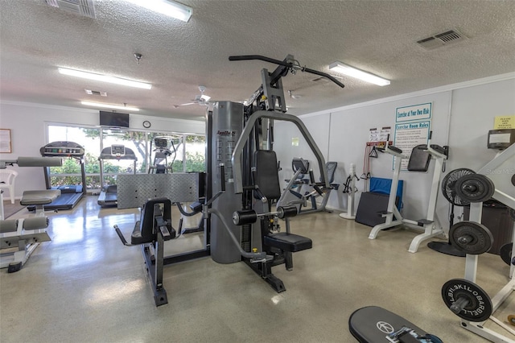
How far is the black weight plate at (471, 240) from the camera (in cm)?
173.6
